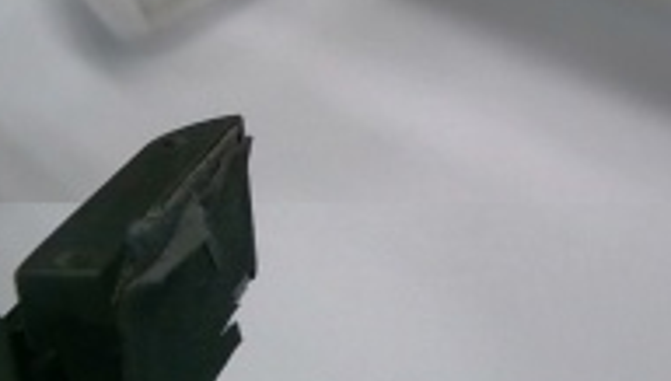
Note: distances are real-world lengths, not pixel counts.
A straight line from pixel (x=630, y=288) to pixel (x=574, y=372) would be 0.033m long.
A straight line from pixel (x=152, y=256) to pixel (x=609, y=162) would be 0.225m long.
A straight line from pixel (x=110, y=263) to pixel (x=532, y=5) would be 0.292m long.
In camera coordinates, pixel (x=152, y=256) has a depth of 0.075m.
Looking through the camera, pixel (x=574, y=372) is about 0.230m away.
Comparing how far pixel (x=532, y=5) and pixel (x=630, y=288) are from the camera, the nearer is pixel (x=630, y=288).
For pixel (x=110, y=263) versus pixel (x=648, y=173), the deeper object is pixel (x=648, y=173).
